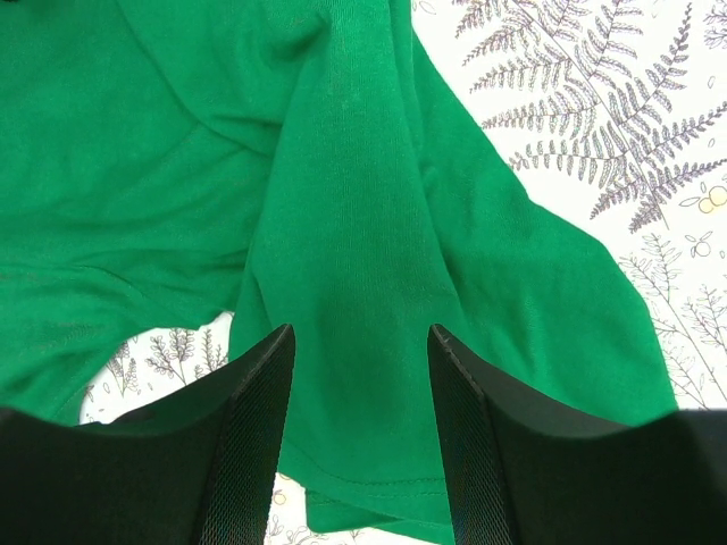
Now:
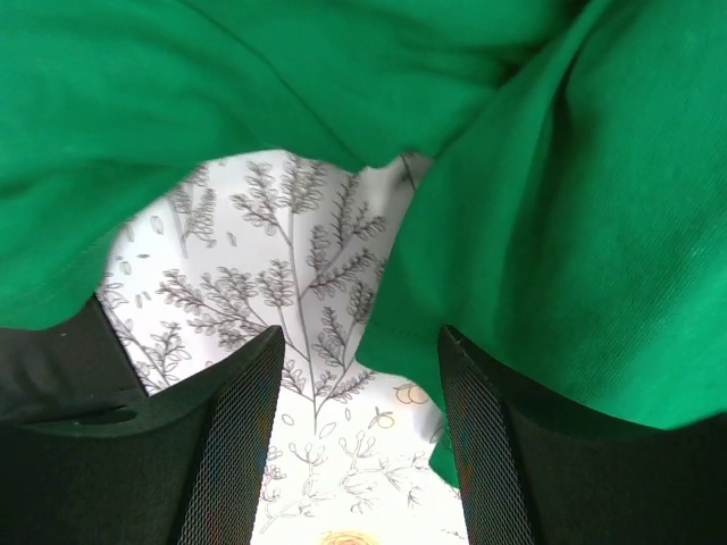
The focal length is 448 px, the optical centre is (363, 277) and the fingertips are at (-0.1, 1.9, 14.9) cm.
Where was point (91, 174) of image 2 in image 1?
[61, 364]
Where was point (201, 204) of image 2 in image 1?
[129, 369]
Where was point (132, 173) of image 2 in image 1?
[82, 358]
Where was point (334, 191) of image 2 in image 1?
[200, 342]
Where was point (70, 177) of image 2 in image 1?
[51, 370]
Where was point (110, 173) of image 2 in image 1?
[72, 359]
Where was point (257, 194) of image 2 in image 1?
[158, 355]
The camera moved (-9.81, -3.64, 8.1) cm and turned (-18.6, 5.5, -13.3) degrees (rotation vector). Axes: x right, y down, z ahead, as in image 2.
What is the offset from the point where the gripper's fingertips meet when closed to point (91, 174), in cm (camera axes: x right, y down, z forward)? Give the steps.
Same point in image 1: (61, 364)
Lens distortion: small
Without the rotation = (61, 364) rotated by (18.6, -5.5, 13.3) degrees = (-7, 135)
Parallax in x = -7 − 91 = -98 px
Pixels from centre = -7 − 363 = -370 px
Depth = (focal length × move right − pixels from centre × move ahead) ÷ parallax = (448 × (-9.81) − (-370) × 8.1) ÷ (-98) = (-4394.88 − (-2997)) ÷ (-98) = -1397.88 ÷ (-98) = 14.3 cm
Right of the camera ≈ -8.9 cm
Down from the camera ≈ -3.3 cm
From the fingertips = (right, down, depth) − fingertips = (-8.9, -3.3, 14.3) − (-0.1, 1.9, 14.9) = (-8.8, -5.2, -0.6) cm
Between the fingers? no
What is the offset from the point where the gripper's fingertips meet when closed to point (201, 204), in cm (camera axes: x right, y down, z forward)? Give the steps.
Same point in image 1: (129, 369)
Lens distortion: small
Without the rotation = (129, 369) rotated by (18.6, -5.5, 13.3) degrees = (71, 159)
Parallax in x = 71 − 201 = -130 px
Pixels from centre = 71 − 363 = -292 px
Depth = (focal length × move right − pixels from centre × move ahead) ÷ parallax = (448 × (-9.81) − (-292) × 8.1) ÷ (-130) = (-4394.88 − (-2365.2)) ÷ (-130) = -2029.68 ÷ (-130) = 15.6 cm
Right of the camera = (x − centre x) × depth ÷ focal length = (201 − 363) × 15.6 ÷ 448 = -5.6 cm
Down from the camera = (y − centre y) × depth ÷ focal length = (204 − 277) × 15.6 ÷ 448 = -2.5 cm
From the fingertips = (right, down, depth) − fingertips = (-5.6, -2.5, 15.6) − (-0.1, 1.9, 14.9) = (-5.5, -4.4, 0.7) cm
Between the fingers? no
